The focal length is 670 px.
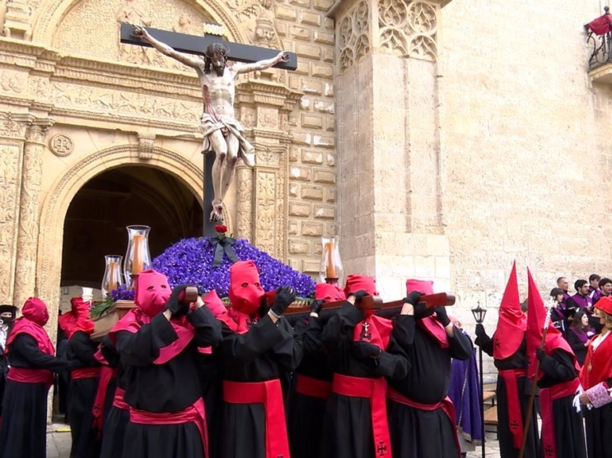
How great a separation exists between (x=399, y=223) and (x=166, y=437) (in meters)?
6.72

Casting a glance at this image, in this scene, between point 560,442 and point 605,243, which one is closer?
point 560,442

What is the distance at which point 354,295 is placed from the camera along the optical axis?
14.4 feet

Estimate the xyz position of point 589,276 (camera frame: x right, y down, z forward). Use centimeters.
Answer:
(536, 90, 1255)

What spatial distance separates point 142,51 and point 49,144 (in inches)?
77.2

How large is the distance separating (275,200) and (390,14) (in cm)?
347

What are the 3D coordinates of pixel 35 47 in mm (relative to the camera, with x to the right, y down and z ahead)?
(-3644, -2450, 9201)

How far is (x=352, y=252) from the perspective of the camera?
1044 cm

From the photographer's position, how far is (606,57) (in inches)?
524

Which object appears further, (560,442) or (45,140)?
(45,140)

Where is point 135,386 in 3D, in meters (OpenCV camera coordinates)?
(-0.98, 0.91, 3.92)

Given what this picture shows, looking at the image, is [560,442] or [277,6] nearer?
[560,442]

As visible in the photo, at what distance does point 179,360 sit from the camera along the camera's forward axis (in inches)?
155

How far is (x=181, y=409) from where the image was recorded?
3.91 m

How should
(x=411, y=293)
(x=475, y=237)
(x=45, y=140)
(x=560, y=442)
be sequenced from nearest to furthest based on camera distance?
1. (x=411, y=293)
2. (x=560, y=442)
3. (x=45, y=140)
4. (x=475, y=237)

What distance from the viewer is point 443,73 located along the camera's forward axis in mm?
12074

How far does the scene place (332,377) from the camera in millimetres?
5074

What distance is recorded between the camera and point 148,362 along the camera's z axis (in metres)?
3.75

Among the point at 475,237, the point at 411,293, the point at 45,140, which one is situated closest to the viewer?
the point at 411,293

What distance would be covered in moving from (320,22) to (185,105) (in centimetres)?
282

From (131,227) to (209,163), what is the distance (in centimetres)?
95

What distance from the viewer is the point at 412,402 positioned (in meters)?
4.71

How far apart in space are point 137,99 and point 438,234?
494 centimetres
